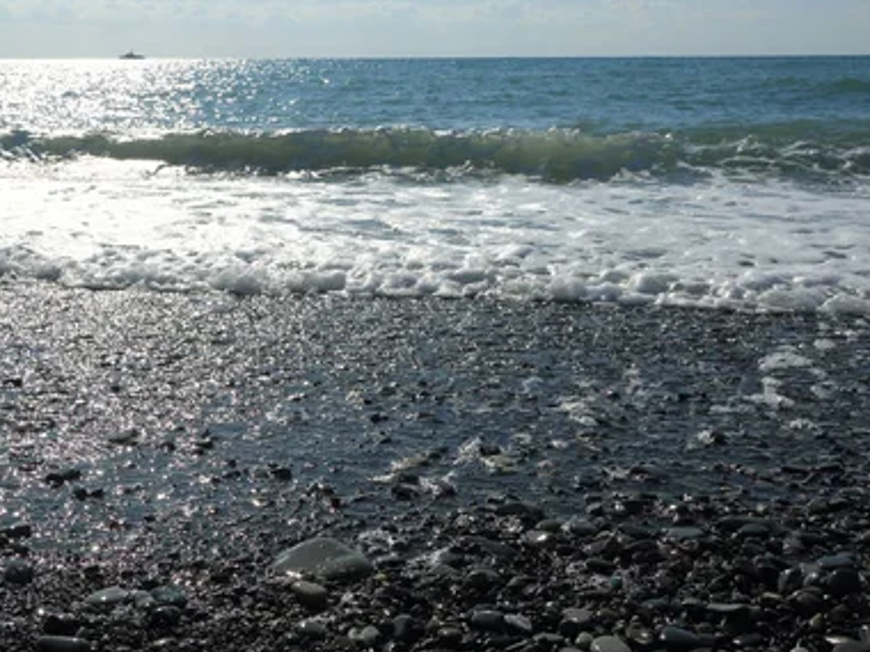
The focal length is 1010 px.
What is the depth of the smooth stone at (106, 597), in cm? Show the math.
Edges: (85, 603), (134, 592)
Actual span ≈ 16.1 cm
Span in pixels = sqrt((134 - 85)^2 + (603 - 592)^2) = 50 px
Depth = focal length * actual span / span in pixels = 1010 * 16.1 / 50 = 325.2 cm
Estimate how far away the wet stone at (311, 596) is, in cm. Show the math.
Edges: (289, 588), (328, 600)
Actual span ≈ 13.3 cm
Span in pixels = sqrt((328 - 289)^2 + (600 - 588)^2) = 41 px
Depth = focal length * actual span / span in pixels = 1010 * 13.3 / 41 = 327.6 cm
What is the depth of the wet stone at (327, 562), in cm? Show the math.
Edges: (276, 557), (372, 571)
Actual span ≈ 33.8 cm
Span in pixels = sqrt((372 - 276)^2 + (571 - 557)^2) = 97 px
Depth = focal length * actual span / span in pixels = 1010 * 33.8 / 97 = 351.9 cm
